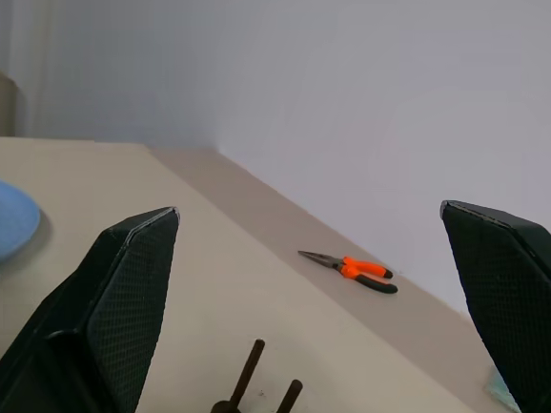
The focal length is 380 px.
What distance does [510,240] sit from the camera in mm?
73

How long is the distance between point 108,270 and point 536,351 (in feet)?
0.253

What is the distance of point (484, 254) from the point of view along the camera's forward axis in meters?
0.082

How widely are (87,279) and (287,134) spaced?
2.329 ft

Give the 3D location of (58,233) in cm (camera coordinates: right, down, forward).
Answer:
(-25.3, 3.1, 43.5)

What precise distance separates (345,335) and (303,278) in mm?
108

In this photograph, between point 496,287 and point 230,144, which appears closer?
point 496,287

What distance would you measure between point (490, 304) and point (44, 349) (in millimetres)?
84

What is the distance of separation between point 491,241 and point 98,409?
82 millimetres

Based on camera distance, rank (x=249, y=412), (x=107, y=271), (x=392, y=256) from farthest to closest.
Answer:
(x=392, y=256) → (x=249, y=412) → (x=107, y=271)

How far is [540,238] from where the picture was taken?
0.072 meters

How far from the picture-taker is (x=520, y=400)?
0.238 feet

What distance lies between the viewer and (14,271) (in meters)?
0.360

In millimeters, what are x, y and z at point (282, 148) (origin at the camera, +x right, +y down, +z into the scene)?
(14, -119, 766)

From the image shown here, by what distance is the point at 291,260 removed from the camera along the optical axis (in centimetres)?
56.8

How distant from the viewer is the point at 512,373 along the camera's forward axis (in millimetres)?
74

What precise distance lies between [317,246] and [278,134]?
0.851ft

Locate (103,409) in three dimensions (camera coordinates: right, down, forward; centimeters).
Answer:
(-3.0, 3.6, 6.7)

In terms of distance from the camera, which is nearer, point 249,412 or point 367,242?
point 249,412

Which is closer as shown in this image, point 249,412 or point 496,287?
point 496,287

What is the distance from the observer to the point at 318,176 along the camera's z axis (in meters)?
0.724

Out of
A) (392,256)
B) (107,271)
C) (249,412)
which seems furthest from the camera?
(392,256)

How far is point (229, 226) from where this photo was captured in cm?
59.9
